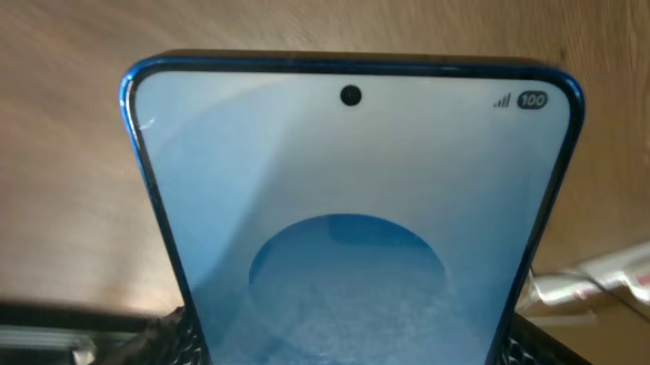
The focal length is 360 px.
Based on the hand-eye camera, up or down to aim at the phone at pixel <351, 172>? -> Up
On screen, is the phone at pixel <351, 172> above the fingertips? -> Yes
